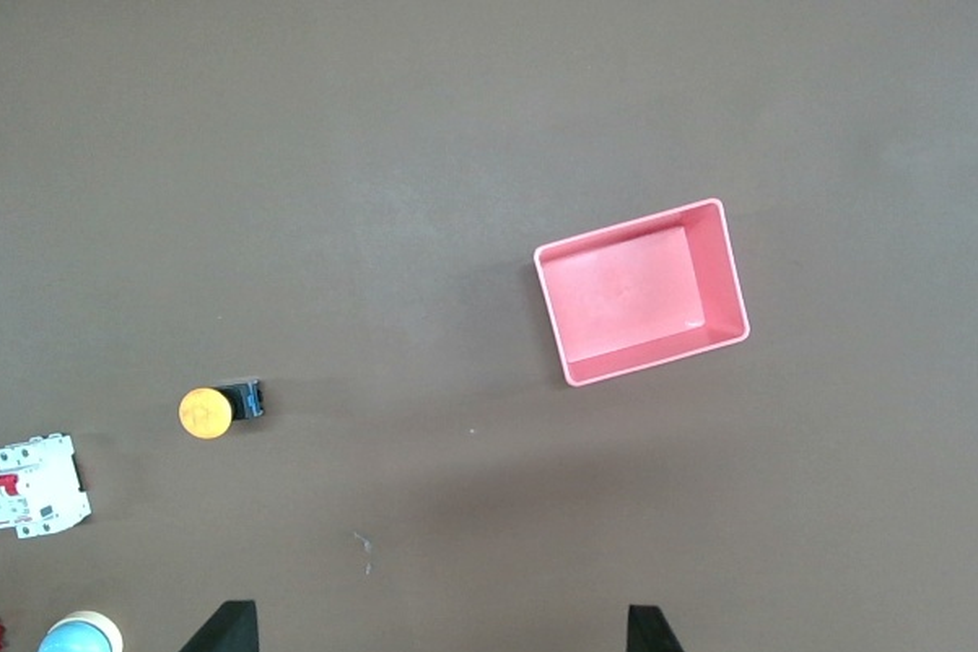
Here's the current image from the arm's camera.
Should a rope on the yellow button at pixel (x=210, y=412) be pulled leftwards to centre it in the frame? no
Should a rope on the pink-red box at pixel (x=641, y=295) be pulled leftwards to centre it in the frame? yes
